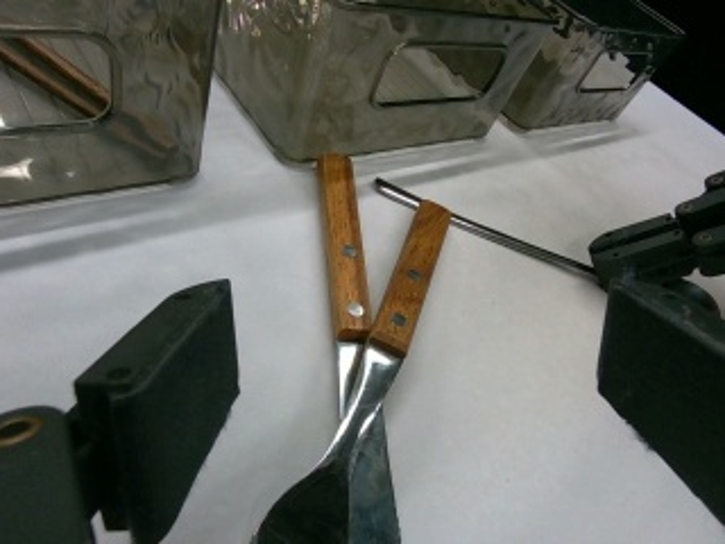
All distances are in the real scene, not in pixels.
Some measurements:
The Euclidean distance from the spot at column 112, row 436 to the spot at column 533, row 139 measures 32.7 centimeters.
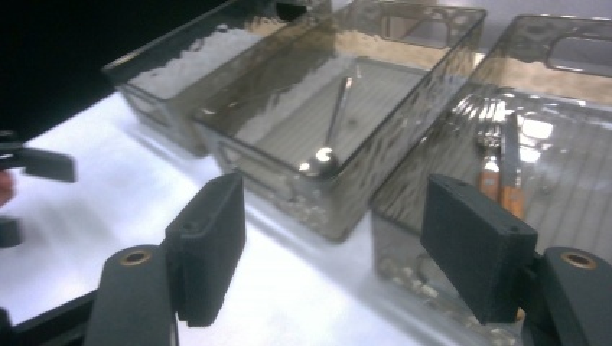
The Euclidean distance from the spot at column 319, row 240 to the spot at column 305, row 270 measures 2.7 centimeters.
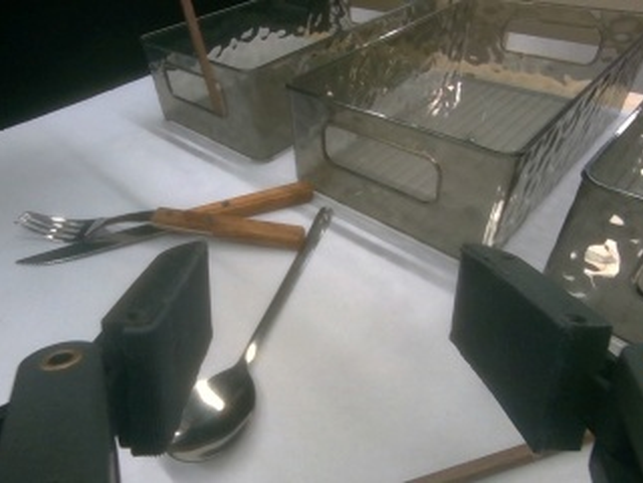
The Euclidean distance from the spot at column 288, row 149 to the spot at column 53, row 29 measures 86.9 centimeters.
